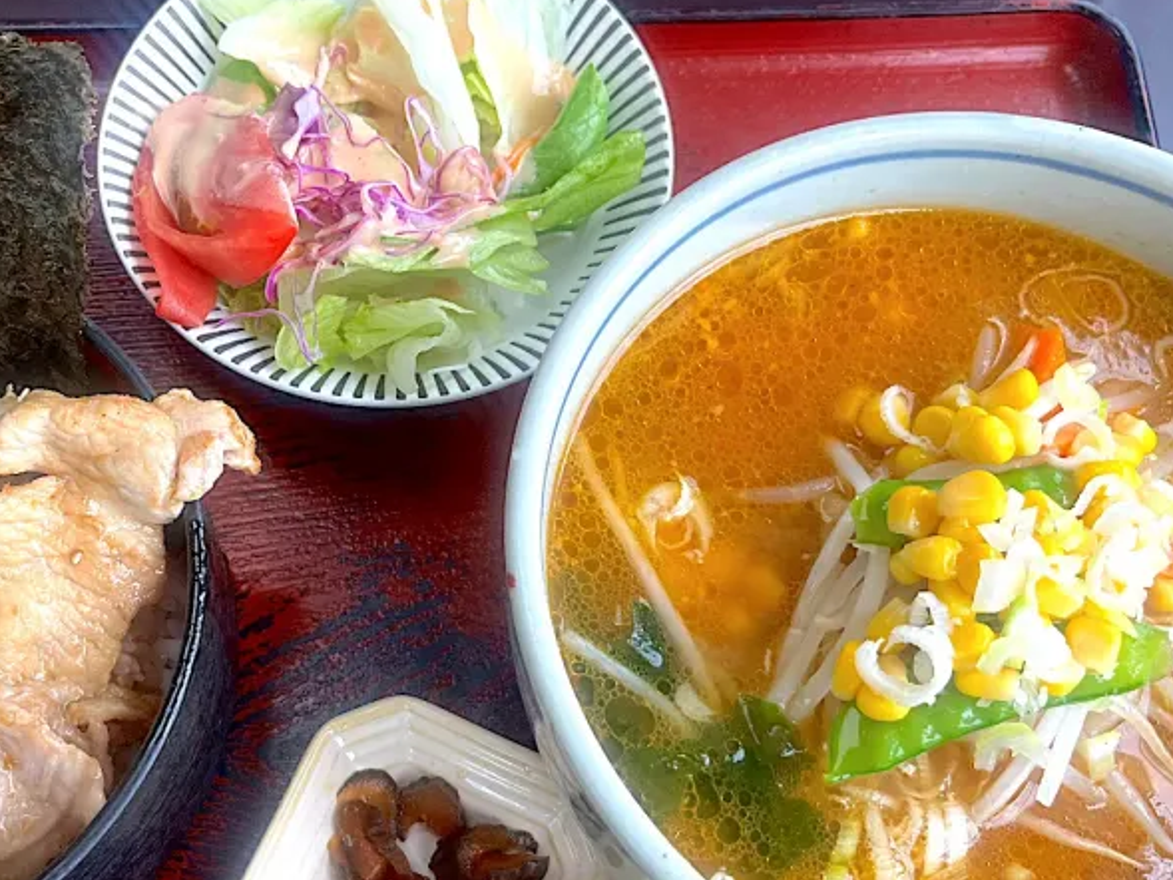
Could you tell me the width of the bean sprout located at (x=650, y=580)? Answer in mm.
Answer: 4 millimeters.
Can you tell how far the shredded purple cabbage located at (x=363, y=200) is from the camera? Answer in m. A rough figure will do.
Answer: 0.46 meters.
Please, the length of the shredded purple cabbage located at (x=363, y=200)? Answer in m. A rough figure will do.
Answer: 0.08 meters.
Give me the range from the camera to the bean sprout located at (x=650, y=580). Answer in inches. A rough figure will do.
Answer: 14 inches.
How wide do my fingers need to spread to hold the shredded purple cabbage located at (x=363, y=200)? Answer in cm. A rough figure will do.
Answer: 6 centimeters.
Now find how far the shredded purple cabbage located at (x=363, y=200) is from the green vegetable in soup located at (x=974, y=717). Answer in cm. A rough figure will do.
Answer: 23 centimeters.
